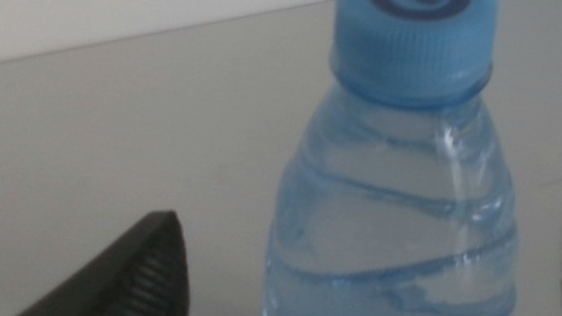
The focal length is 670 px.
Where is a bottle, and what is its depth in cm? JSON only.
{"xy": [416, 286], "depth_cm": 27.3}
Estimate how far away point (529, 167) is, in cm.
33.5
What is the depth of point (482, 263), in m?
0.285
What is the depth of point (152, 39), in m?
0.416
